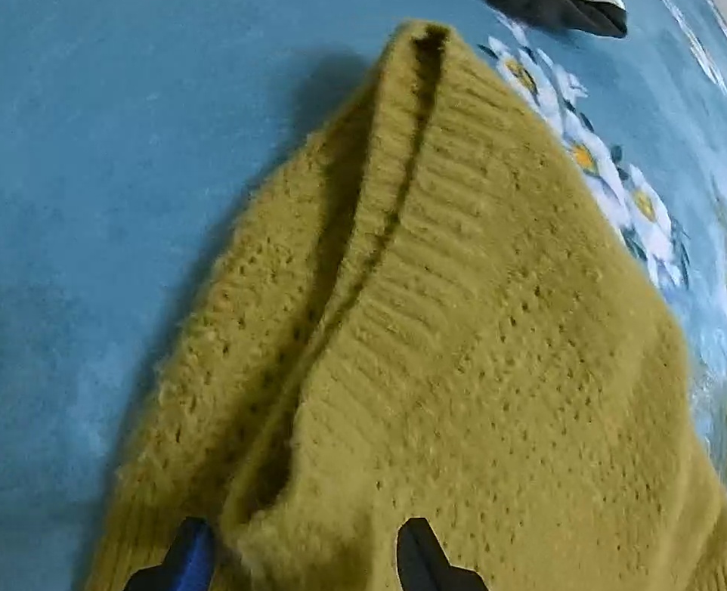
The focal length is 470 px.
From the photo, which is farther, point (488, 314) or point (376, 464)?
point (488, 314)

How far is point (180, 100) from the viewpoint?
15.3 centimetres

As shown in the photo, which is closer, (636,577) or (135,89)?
(135,89)

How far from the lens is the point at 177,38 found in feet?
0.512

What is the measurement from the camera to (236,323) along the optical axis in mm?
132

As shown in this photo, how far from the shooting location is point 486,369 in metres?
0.152

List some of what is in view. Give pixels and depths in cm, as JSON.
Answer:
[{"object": "mustard sweater", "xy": [484, 357], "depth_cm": 15.2}]

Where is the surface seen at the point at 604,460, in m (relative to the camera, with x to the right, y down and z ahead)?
(0.110, 0.066, 0.178)

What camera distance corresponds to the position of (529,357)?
16.0cm

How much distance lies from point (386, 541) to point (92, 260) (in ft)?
0.421

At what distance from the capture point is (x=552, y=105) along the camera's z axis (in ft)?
0.855

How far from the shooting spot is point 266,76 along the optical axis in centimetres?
17.1

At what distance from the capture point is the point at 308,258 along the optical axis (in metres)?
0.146

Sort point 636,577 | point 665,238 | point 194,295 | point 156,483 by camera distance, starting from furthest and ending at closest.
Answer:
point 665,238 > point 636,577 > point 194,295 > point 156,483

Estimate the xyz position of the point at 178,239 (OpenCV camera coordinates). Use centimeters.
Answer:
(-6.0, -2.1, 14.5)

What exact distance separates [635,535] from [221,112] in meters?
0.268

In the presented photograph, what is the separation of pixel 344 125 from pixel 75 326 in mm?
113

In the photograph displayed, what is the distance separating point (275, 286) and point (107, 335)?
0.181ft
